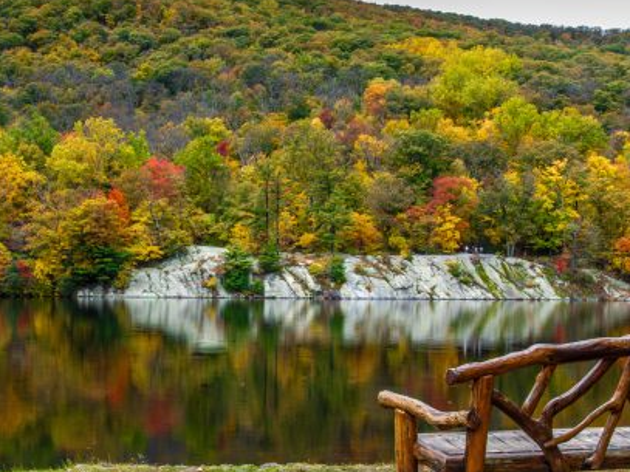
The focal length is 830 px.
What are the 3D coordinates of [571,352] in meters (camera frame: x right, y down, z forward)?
(2.07, 0.94, 6.95)

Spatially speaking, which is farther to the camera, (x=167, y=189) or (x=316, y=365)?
(x=167, y=189)

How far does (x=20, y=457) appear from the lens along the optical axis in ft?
55.8

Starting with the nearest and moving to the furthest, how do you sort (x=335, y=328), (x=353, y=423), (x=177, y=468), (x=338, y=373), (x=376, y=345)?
(x=177, y=468) → (x=353, y=423) → (x=338, y=373) → (x=376, y=345) → (x=335, y=328)

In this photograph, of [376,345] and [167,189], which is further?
[167,189]

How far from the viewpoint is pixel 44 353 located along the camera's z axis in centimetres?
3314

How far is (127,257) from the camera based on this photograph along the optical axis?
231 feet

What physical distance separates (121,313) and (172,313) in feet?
11.1

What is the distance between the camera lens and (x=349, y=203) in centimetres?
7862

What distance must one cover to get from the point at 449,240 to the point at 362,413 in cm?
5559

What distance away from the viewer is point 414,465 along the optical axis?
757 centimetres

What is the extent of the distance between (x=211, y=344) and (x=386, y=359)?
28.1 feet

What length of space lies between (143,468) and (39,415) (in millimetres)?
9435

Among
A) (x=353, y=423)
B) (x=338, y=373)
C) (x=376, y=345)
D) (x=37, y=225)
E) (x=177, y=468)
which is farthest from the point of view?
(x=37, y=225)

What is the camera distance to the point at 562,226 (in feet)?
261

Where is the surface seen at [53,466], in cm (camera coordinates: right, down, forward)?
(-526, 464, 1622)

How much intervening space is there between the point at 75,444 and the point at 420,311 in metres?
43.4

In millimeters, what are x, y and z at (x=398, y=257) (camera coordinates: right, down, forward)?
(7382, 1964, 75538)

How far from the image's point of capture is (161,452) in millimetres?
17743

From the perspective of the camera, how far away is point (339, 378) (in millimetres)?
28269

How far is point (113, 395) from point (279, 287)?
4749 cm

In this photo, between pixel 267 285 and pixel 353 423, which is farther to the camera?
pixel 267 285

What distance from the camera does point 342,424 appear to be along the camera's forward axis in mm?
20721
